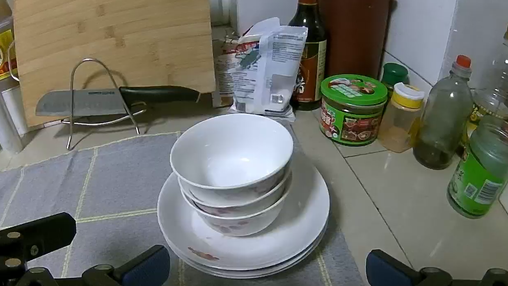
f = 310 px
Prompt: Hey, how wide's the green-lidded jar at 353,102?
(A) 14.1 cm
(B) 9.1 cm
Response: (B) 9.1 cm

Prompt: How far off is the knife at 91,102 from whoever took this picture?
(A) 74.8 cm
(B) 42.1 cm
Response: (B) 42.1 cm

